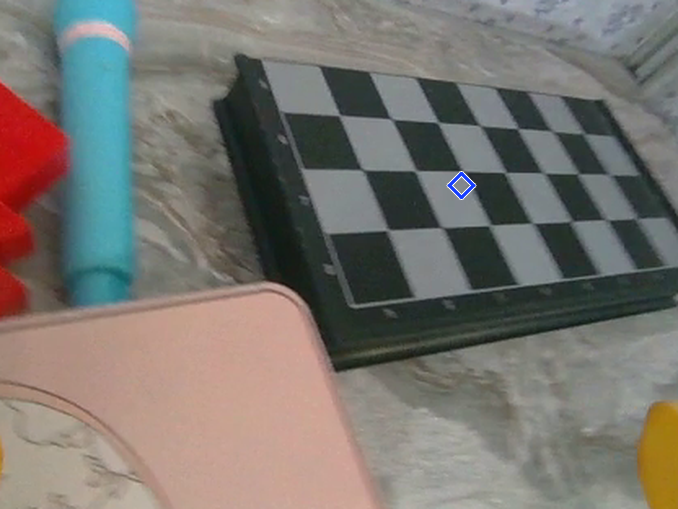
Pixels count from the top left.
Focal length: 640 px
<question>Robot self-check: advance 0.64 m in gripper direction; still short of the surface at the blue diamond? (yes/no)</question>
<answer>no</answer>
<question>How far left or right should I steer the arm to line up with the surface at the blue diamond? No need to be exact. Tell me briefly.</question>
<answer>It comes to 0.09 m right.</answer>
